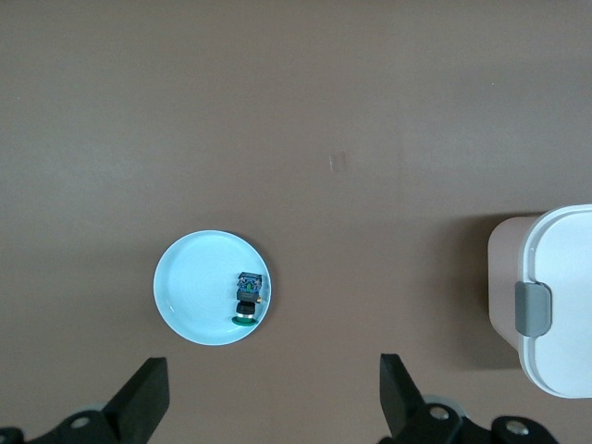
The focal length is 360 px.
Guess how far the spot at 286,68 is from the lens. A rough figure will do.
The depth at the spot at 286,68 is 55 cm.
is the spot at 335,38 closer than 30 cm to the camera
No.
Give the depth of the spot at 112,282 relative to the camera. A rough figure will do.
From the viewpoint of this photo, the spot at 112,282 is 58 cm away.
